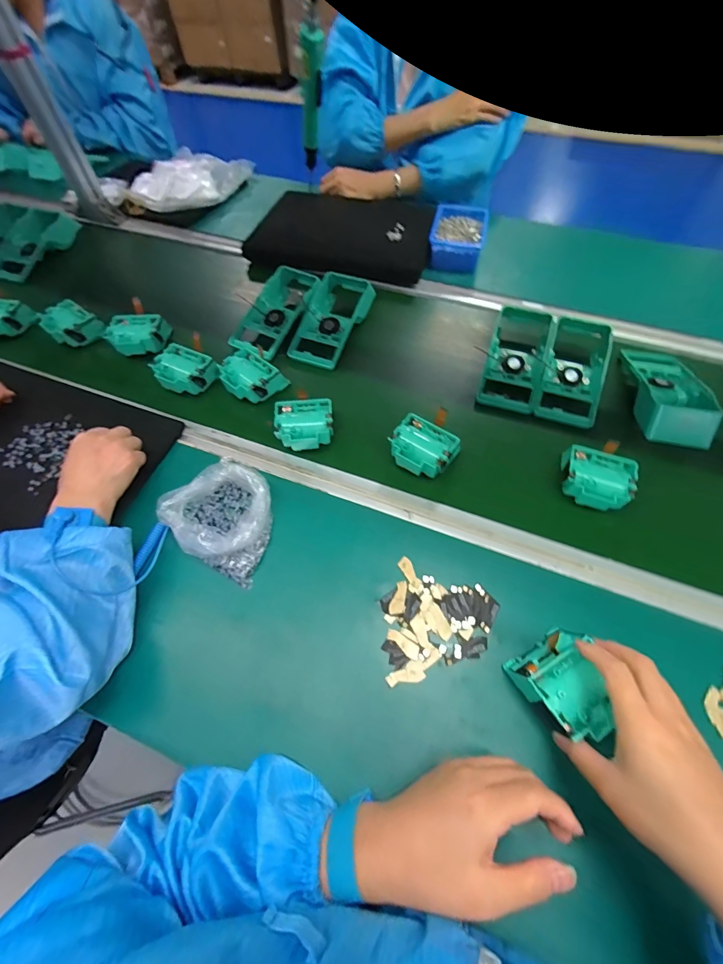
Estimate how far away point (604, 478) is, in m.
0.452
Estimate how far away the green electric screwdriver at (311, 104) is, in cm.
69.2
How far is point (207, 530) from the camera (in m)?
0.429
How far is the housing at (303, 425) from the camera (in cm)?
52.0
